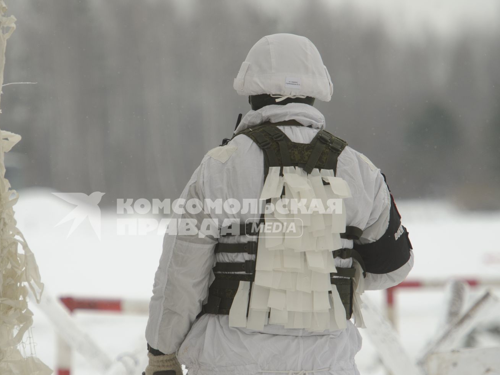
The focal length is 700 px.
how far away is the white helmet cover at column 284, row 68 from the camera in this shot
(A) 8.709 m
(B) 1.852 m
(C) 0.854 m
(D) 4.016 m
B
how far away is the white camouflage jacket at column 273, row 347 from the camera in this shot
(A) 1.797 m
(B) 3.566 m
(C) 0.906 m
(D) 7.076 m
A
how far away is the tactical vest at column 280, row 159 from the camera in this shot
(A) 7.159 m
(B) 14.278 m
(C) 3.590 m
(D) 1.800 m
D
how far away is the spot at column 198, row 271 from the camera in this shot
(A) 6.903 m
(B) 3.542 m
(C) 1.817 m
C
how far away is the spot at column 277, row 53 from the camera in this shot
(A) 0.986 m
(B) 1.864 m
B
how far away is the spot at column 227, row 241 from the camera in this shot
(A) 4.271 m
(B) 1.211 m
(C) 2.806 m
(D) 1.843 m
D
